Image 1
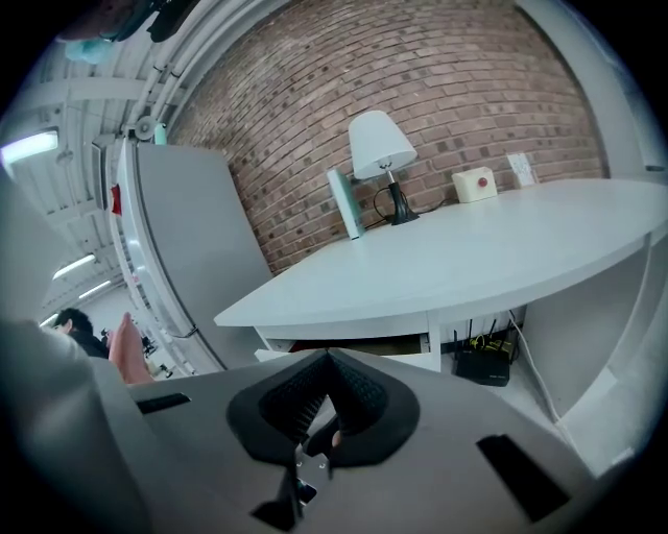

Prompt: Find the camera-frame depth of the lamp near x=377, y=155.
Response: about 339 mm

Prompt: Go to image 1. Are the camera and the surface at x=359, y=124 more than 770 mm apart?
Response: no

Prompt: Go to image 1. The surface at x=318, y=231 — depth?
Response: about 696 mm

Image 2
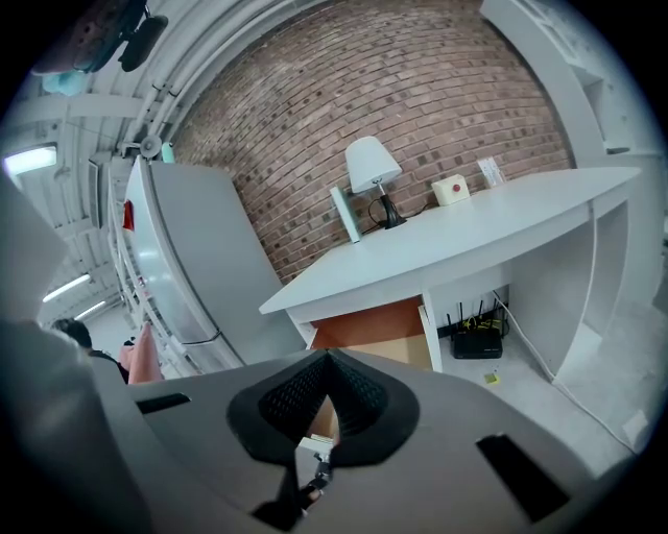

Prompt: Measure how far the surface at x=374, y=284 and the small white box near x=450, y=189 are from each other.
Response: about 515 mm

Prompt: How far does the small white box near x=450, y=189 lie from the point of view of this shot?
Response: about 459 mm

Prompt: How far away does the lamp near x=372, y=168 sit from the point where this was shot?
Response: about 453 mm

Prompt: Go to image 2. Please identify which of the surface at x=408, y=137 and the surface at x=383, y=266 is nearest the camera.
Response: the surface at x=383, y=266

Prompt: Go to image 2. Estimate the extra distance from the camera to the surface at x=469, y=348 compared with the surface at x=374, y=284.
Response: about 289 mm

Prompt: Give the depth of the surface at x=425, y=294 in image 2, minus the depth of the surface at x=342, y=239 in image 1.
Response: -382 mm

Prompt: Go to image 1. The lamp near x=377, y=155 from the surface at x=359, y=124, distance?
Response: about 120 mm

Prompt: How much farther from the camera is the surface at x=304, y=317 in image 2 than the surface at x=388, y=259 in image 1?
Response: 159 mm

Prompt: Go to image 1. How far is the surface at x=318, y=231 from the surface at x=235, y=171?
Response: about 609 mm

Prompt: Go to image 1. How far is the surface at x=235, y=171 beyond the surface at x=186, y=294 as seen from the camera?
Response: about 306 mm

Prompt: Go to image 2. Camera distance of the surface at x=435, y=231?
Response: about 270 mm

